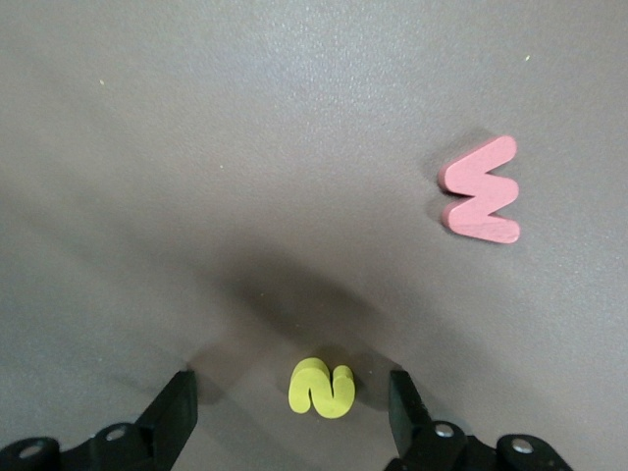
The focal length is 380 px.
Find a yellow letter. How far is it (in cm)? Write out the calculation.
Pixel: (310, 375)
Edge pixels: (291, 382), (355, 394)
Span in the image = √((355 - 291)² + (394 - 382)²) = 65 px
Actual span ≈ 2.4 cm
Depth = focal length × actual span / span in the image = 380 × 2.4 / 65 = 14.0 cm
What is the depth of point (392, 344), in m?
0.144
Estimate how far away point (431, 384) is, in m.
0.148
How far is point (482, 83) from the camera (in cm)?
12.2
